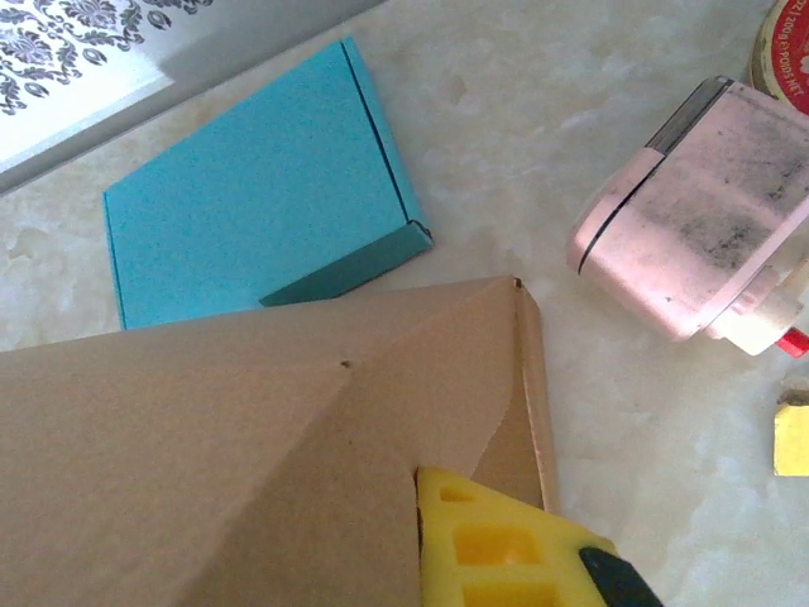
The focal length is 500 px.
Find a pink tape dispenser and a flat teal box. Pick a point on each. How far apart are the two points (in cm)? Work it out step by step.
Pink tape dispenser: pixel (694, 229), depth ≈ 17.6 cm
Flat teal box: pixel (253, 189), depth ≈ 28.7 cm
Gap across the image ≈ 19.5 cm
Depth gap = 28.7 - 17.6 = 11.1 cm
Total distance = √(gap across the image² + depth gap²) = √(19.5² + 11.1²) = 22.4 cm
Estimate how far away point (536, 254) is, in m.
0.252
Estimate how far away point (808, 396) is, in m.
0.195
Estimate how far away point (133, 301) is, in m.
0.306
